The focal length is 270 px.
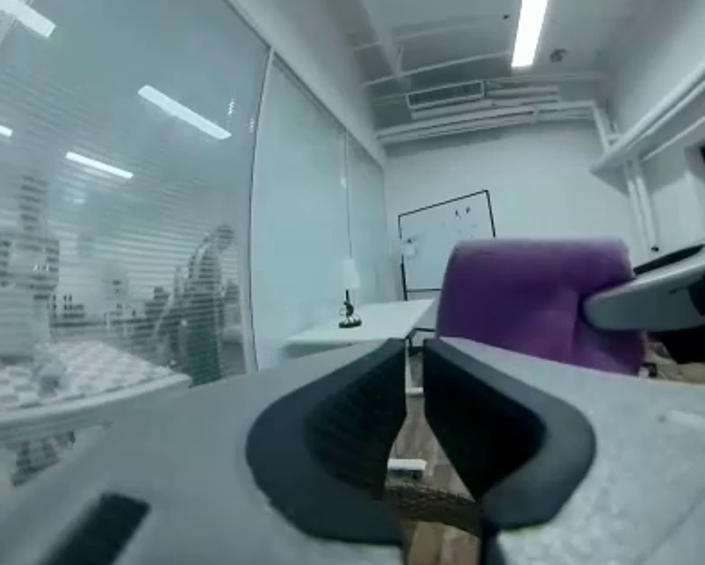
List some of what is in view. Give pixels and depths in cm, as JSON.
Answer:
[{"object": "cloth", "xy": [526, 304], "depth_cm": 15.1}]

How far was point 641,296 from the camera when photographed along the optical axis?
9.2cm

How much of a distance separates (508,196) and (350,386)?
3.361m

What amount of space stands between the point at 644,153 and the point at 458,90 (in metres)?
2.320

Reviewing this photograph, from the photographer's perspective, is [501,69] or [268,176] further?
[501,69]

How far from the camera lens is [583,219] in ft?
7.824

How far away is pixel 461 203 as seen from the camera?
95.76 inches

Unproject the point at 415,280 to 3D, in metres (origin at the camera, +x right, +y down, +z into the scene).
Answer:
(0.680, -0.006, 2.960)

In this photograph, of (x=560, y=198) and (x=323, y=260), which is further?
(x=560, y=198)

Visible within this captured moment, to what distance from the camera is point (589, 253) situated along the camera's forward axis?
12.7cm

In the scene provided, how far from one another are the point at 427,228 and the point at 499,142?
1.509 meters

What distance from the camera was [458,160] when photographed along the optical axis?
2.925 m

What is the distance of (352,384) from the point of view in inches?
3.29

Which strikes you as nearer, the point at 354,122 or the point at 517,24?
the point at 517,24

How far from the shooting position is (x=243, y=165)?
1.205 m

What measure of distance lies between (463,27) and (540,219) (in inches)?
91.62

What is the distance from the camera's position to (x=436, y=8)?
5.048ft

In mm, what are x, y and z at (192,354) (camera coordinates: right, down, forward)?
(-595, 284, 1016)
